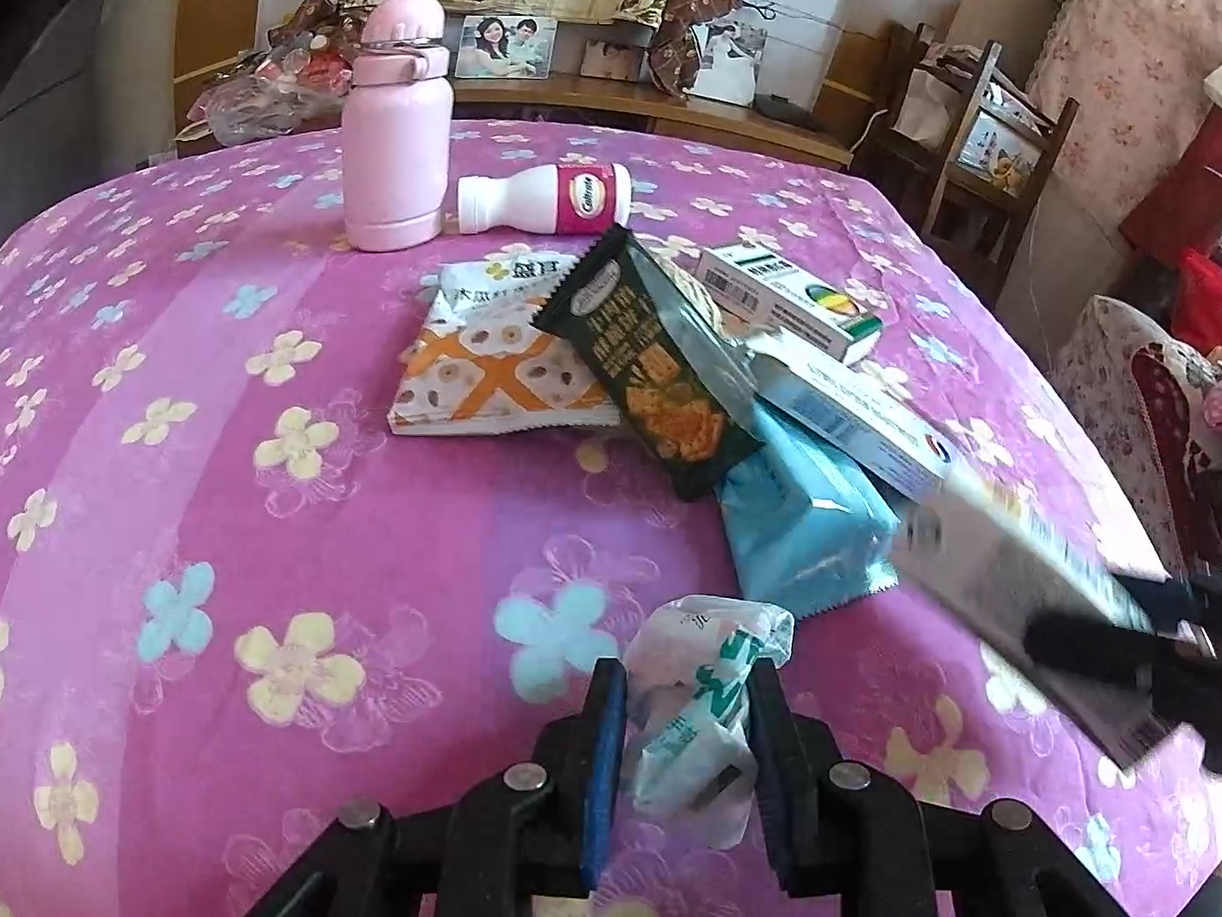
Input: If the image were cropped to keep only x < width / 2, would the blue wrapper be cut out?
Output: yes
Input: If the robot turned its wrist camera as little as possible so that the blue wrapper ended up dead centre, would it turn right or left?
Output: right
